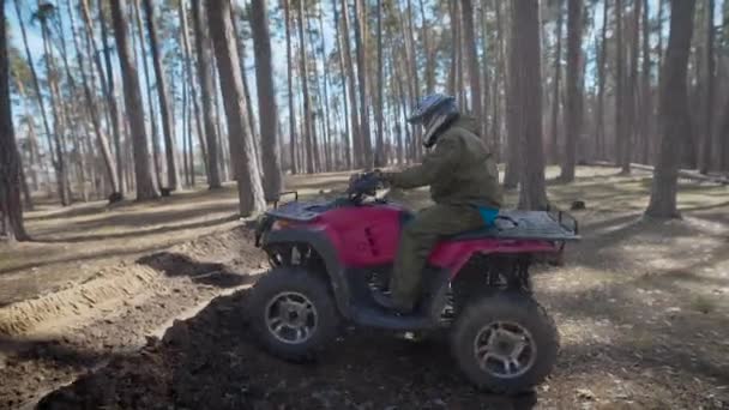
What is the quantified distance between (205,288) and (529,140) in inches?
276

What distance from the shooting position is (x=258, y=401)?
3279mm

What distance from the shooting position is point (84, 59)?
92.7 ft

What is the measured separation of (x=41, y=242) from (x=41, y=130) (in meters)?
48.1

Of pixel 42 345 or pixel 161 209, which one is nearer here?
pixel 42 345

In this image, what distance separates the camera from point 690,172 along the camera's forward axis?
73.0ft

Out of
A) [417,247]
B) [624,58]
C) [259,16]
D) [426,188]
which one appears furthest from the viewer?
[624,58]

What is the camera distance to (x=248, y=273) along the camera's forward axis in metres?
7.16

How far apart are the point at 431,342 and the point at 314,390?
1.28 metres

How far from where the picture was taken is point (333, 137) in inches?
2000

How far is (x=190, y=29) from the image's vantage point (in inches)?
1206

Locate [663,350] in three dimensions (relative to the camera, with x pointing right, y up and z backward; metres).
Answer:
(2.63, -1.28, -4.27)

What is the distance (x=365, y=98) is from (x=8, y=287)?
1600cm

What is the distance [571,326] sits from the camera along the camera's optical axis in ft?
16.2

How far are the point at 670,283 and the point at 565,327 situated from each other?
2.48 metres

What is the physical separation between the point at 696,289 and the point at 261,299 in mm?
5461

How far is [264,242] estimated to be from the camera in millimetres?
3871

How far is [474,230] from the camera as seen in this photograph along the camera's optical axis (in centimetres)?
352

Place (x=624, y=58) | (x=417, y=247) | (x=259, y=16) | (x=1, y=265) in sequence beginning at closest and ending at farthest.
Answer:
(x=417, y=247)
(x=1, y=265)
(x=259, y=16)
(x=624, y=58)

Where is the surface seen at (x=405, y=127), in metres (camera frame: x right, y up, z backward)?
(3.32, 6.21, -39.09)

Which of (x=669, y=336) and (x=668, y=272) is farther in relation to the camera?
(x=668, y=272)

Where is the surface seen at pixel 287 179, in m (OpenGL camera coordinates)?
(-3.47, 1.16, -21.83)

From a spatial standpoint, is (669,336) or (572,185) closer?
(669,336)
